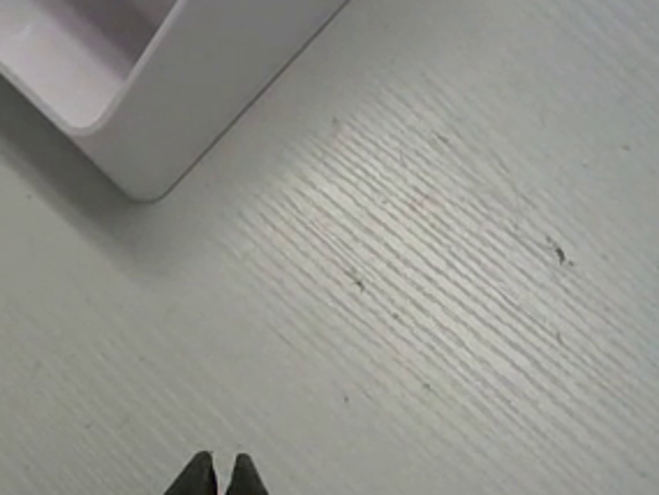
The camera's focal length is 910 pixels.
Q1. What's the range from the camera to point <227, 452>?
A1. 27.3 cm

Q2. Can you tell how far point <579, 193> is from the camera?
A2. 28.8 cm

Q3. please estimate depth for point <100, 3>
A3. 30.1 cm

